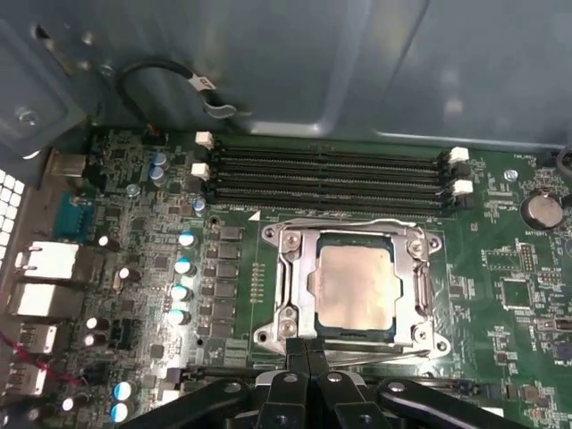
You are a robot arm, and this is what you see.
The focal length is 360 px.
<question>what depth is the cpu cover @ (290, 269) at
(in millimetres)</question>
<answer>Maybe 191 millimetres.</answer>
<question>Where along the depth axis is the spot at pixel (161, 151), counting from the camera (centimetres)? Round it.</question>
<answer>That's 22 centimetres.</answer>
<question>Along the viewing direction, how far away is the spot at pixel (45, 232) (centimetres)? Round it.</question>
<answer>Maybe 18 centimetres.</answer>
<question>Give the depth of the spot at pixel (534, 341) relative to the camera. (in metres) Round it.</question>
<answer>The camera is 0.19 metres from the spot at pixel (534, 341).</answer>
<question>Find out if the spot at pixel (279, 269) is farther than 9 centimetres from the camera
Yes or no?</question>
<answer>yes</answer>
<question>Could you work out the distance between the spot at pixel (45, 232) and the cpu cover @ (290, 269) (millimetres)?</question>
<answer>I get 128 millimetres.</answer>
